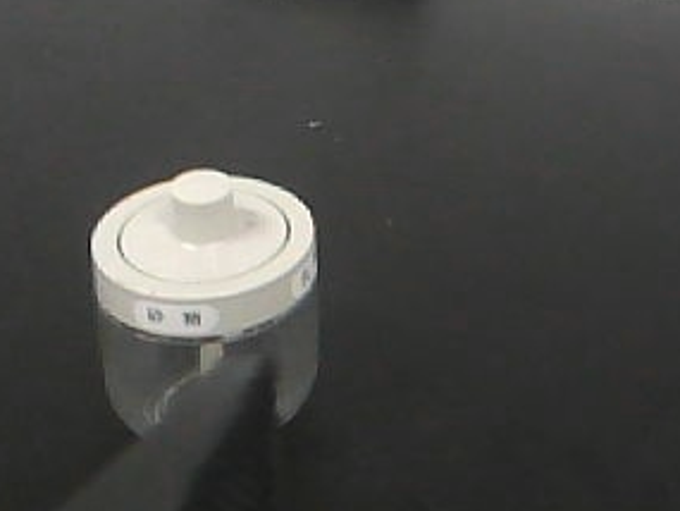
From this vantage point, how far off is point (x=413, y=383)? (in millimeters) 504 millimeters.
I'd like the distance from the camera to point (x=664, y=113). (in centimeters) 70 centimeters.
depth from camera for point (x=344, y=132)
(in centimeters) 68 centimeters.
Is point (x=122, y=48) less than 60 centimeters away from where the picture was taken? No.
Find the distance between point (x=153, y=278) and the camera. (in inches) 17 inches.
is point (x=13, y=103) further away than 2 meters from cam No.
